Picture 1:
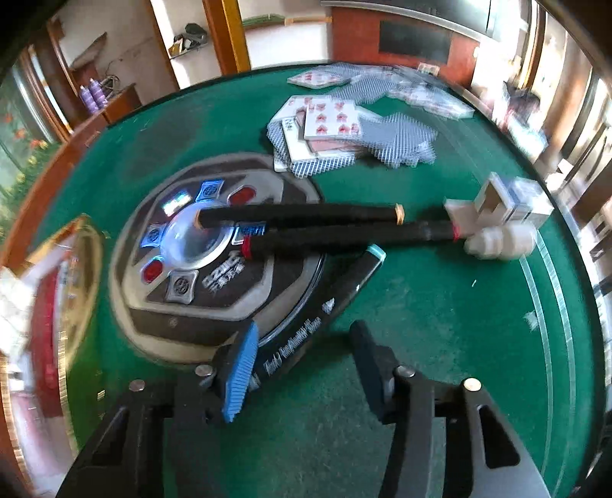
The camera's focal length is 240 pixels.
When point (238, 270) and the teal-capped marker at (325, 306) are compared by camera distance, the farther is point (238, 270).
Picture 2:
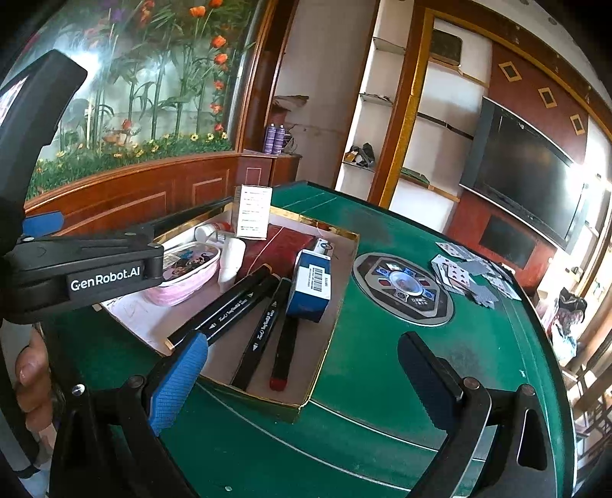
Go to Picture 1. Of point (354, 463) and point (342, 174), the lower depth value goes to point (354, 463).
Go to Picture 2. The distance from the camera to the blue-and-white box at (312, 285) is 8.7 inches.
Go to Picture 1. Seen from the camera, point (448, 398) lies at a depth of 2.5 inches.
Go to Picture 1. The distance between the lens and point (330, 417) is 4.2 inches.
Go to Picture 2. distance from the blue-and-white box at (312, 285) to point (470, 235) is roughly 68.6 inches
